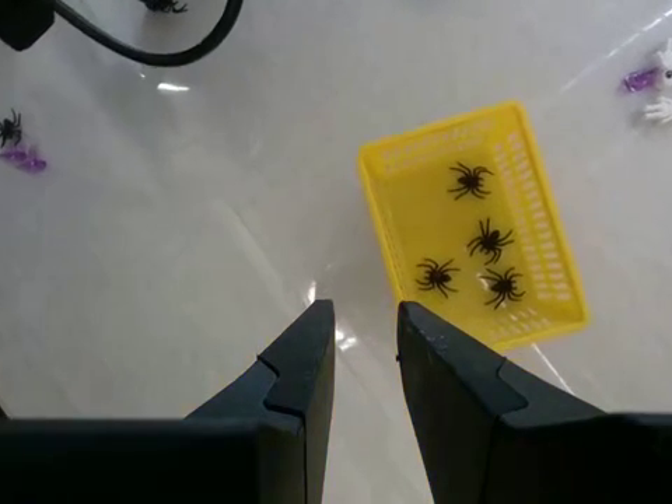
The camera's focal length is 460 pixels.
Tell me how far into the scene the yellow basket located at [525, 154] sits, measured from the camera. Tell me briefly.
299 mm, roughly.

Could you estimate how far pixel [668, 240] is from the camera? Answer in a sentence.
It's roughly 334 mm from the lens.

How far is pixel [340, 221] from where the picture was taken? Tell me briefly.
355 mm, roughly.

